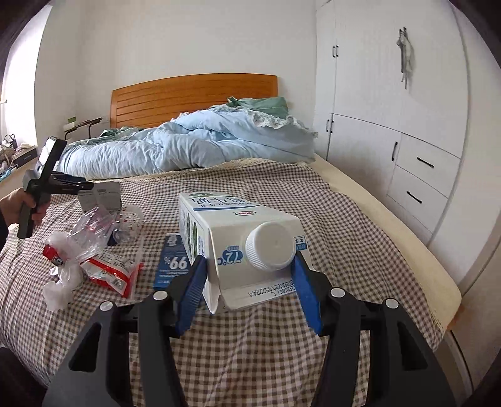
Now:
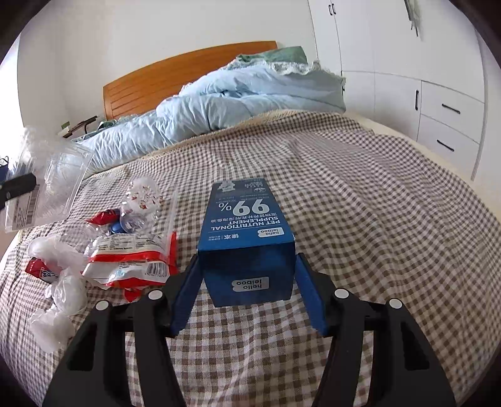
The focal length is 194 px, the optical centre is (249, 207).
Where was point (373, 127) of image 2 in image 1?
[331, 181]
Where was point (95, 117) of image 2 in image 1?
[100, 119]
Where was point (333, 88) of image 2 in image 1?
[303, 141]
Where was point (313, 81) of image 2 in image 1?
[285, 134]
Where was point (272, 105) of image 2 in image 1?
[245, 153]
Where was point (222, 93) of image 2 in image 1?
[210, 131]
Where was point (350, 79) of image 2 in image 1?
[338, 122]
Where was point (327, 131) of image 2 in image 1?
[288, 181]
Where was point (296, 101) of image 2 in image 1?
[266, 151]
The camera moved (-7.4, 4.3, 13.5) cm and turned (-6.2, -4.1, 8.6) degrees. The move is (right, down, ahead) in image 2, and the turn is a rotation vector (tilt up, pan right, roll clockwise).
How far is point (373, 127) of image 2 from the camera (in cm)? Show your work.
Match in image 1: (331, 181)
Lens distortion: too large to triangulate
Depth ≈ 53.5 cm
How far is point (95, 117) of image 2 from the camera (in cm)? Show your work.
Match in image 1: (100, 119)
Lens distortion: too large to triangulate
Depth ≈ 125.8 cm
